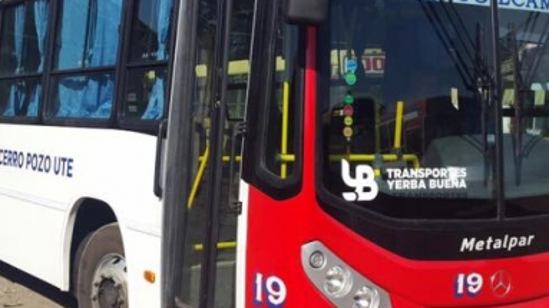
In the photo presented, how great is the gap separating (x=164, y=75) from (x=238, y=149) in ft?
2.92

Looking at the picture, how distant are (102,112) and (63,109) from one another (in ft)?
2.50

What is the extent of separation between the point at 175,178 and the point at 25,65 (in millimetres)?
2975

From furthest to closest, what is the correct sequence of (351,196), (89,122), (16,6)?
(16,6) > (89,122) > (351,196)

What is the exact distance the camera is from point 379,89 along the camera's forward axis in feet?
14.6

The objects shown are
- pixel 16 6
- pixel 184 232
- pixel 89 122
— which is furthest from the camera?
pixel 16 6

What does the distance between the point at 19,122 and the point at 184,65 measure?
2.87 m

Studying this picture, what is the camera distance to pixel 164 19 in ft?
17.9

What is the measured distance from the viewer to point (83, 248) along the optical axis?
20.5ft

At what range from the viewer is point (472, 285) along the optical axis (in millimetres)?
4631

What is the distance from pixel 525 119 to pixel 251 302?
1740 millimetres

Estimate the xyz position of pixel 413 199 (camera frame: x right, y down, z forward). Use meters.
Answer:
(0.68, 0.22, 4.46)

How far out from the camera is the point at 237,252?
15.1ft

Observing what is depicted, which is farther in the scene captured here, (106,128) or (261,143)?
(106,128)

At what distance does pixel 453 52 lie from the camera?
463 cm

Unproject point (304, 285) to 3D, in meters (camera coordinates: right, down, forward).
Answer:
(0.14, 0.61, 4.25)

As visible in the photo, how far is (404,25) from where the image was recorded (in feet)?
14.8

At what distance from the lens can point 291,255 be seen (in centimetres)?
426

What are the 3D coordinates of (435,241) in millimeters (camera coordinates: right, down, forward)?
(784, 426, 4485)

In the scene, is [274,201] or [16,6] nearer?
[274,201]

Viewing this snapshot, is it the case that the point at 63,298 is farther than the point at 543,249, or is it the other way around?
the point at 63,298

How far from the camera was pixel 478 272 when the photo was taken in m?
4.62

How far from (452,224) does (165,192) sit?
1662mm
